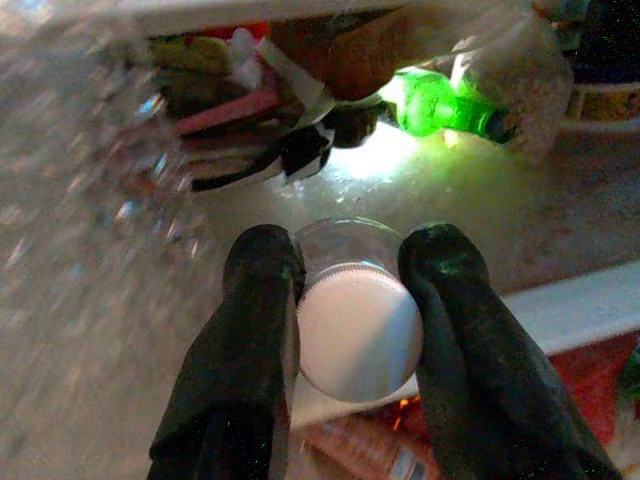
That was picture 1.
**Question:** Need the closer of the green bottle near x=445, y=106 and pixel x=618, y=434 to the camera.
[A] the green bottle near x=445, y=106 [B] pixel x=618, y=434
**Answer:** B

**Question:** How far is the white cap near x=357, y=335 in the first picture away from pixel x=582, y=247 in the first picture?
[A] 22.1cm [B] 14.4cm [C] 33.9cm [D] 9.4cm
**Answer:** A

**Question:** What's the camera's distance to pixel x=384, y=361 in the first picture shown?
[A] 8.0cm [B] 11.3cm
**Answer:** A

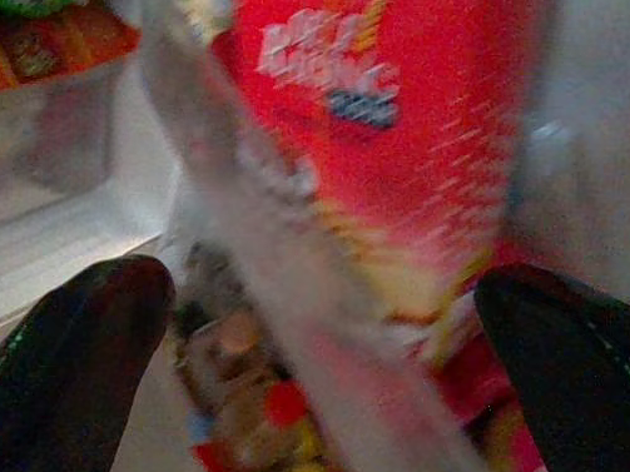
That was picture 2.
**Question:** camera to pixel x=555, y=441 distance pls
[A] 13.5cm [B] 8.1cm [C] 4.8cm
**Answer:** B

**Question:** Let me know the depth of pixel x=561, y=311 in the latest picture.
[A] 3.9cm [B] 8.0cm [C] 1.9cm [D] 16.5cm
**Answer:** B

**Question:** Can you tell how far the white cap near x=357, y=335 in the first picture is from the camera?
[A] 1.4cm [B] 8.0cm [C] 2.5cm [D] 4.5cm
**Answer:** B

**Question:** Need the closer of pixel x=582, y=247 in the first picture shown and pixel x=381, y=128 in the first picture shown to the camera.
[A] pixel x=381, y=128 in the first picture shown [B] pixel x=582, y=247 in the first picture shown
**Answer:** B

